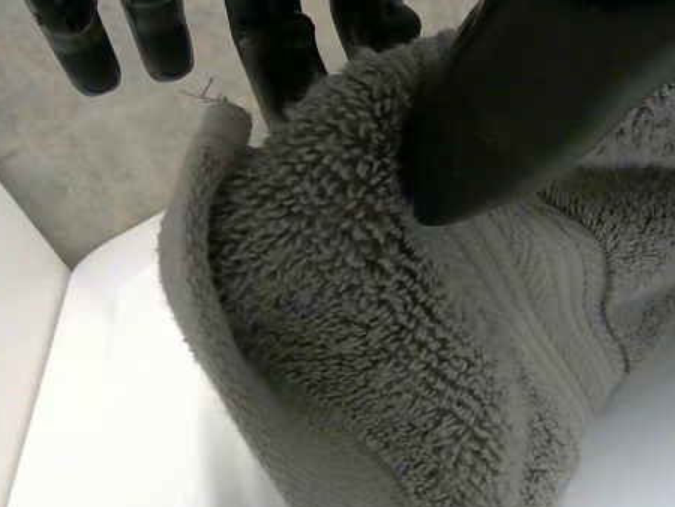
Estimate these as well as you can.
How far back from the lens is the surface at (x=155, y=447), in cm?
approx. 36.1 cm
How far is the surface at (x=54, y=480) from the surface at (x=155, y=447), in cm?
approx. 7.6 cm
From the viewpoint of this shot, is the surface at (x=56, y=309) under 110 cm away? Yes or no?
yes
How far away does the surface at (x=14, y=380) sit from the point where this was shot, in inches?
approx. 18.2 in
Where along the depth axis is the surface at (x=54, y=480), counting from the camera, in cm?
approx. 37.6 cm
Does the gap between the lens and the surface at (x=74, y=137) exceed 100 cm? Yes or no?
no
